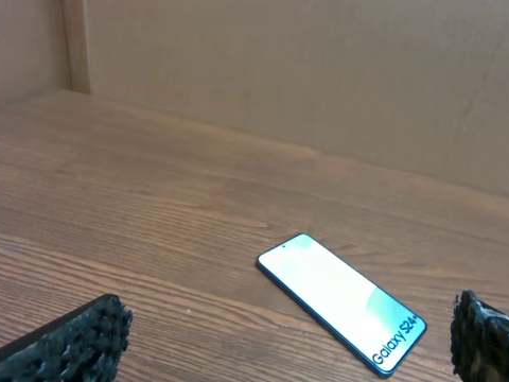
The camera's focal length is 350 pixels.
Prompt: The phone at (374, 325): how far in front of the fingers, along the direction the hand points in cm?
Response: 14.6 cm.

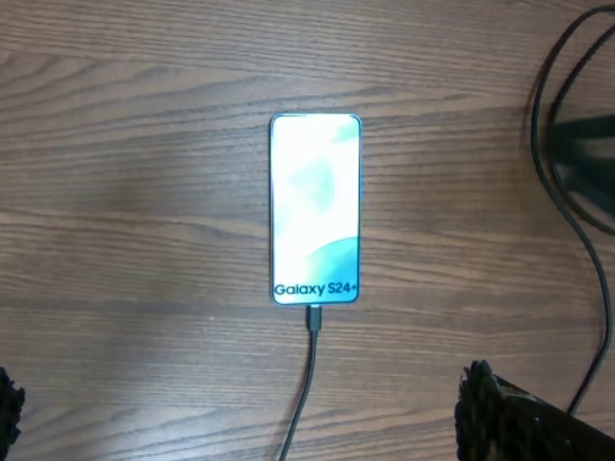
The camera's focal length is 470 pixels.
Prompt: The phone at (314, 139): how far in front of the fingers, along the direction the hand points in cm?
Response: 30.7 cm.

